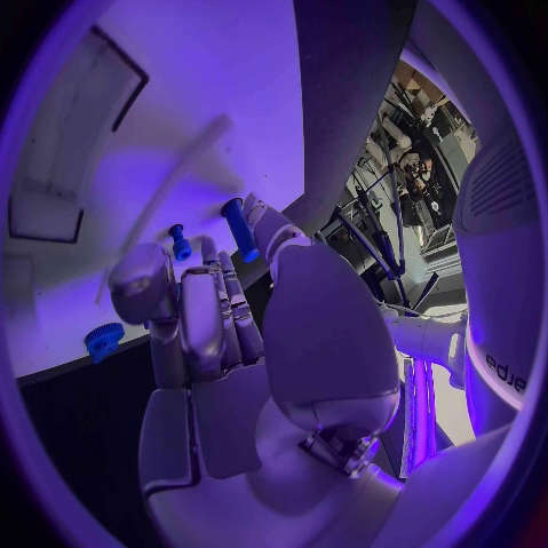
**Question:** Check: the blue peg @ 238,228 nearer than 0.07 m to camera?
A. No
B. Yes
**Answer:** A

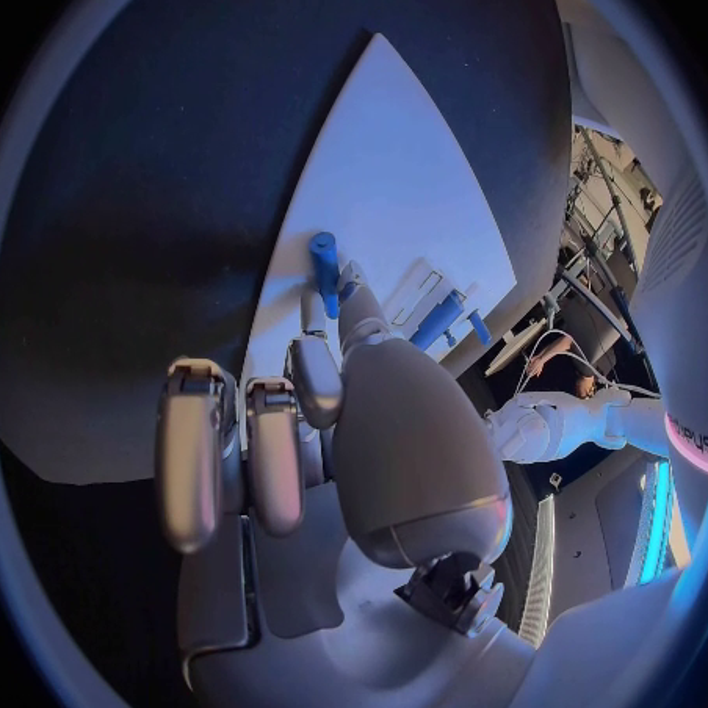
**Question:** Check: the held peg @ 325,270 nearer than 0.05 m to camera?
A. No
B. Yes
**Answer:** A

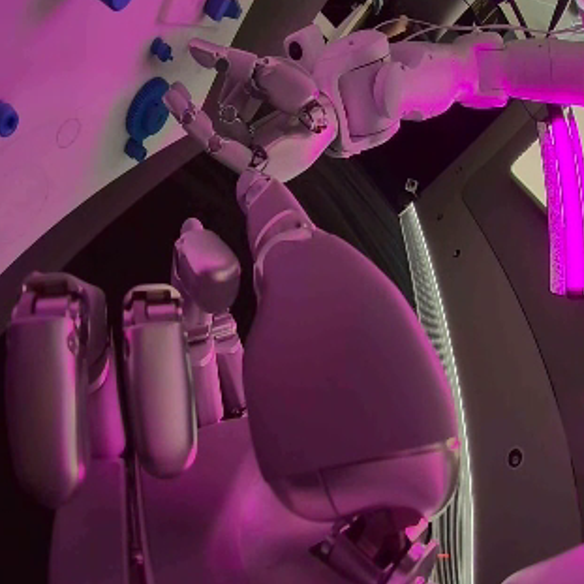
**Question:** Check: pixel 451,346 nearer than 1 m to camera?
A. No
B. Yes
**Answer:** A

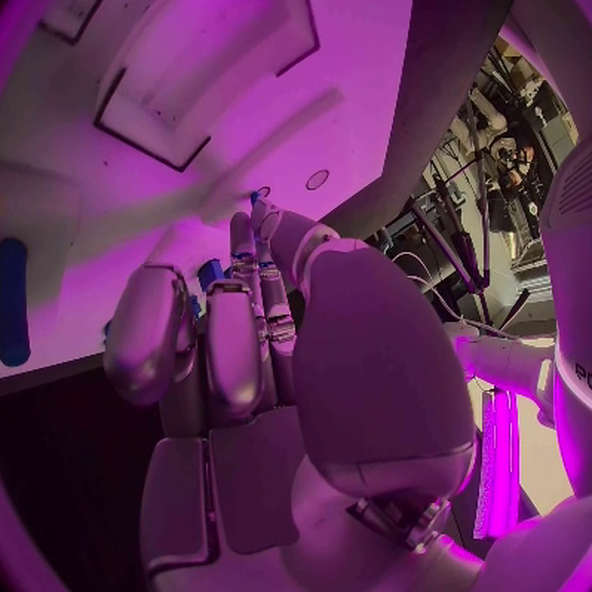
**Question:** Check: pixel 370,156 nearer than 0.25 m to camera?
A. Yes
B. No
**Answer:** A

